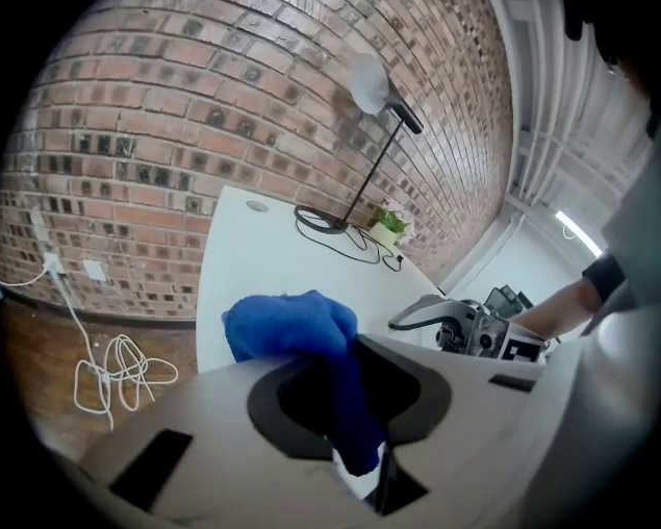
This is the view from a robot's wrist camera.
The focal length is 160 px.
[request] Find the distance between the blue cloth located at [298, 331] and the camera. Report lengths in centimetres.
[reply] 8.6
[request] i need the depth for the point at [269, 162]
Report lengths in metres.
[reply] 0.372
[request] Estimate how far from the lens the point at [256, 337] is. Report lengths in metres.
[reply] 0.084
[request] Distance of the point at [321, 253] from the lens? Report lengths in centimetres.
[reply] 34.7
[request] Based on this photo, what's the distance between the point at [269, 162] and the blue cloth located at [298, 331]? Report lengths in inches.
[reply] 17.9
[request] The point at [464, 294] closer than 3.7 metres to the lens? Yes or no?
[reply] Yes
